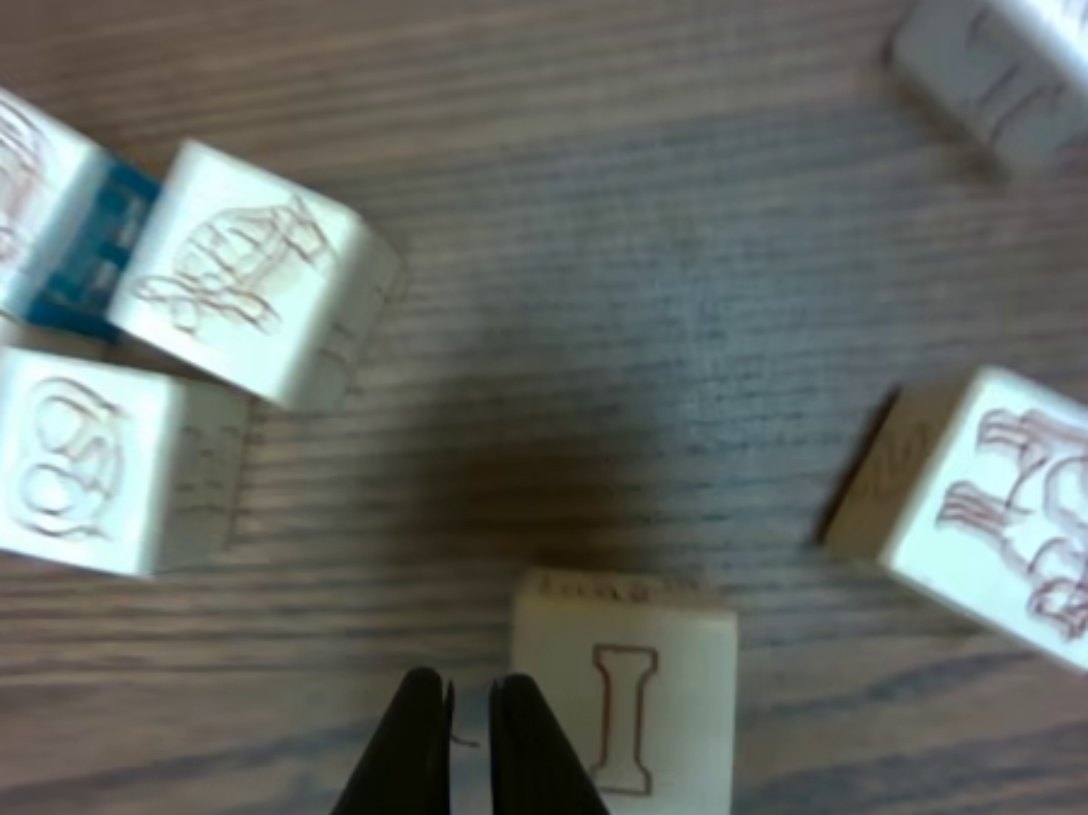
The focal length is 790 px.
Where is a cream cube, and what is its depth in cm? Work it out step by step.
Position in the image: (255, 291)
Opposite edges: (218, 375), (301, 187)
Size in the image = √((301 - 218)² + (375 - 187)²) = 206 px
Physical size ≈ 3.0 cm
Depth = focal length × physical size / size in the image = 790 × 3.0 / 206 = 11.5 cm
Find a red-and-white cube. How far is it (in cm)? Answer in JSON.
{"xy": [1036, 64], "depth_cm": 10.8}
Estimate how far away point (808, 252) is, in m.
0.134
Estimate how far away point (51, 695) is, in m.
0.147
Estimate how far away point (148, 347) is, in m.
0.144
